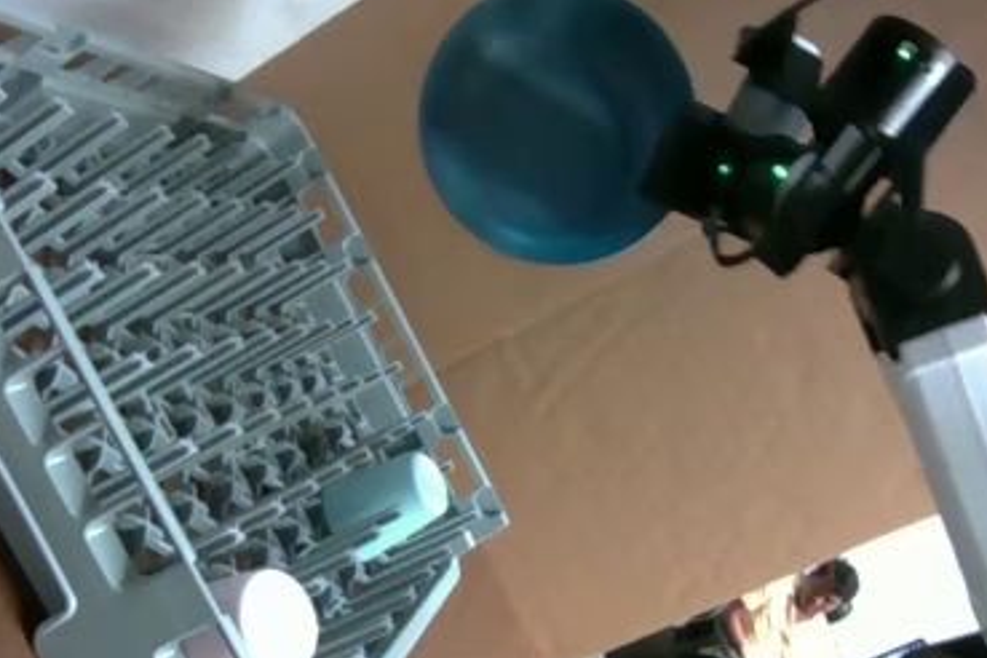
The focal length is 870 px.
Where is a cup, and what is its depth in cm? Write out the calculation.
Location: (389, 493)
Edges: (329, 532), (441, 475)
Size in the image = √((441 - 329)² + (532 - 475)²) = 126 px
Actual size ≈ 10.4 cm
Distance = focal length × actual size / size in the image = 870 × 10.4 / 126 = 71.8 cm
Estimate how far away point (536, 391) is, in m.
1.036
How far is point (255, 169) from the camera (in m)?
0.780
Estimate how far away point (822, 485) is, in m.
0.998
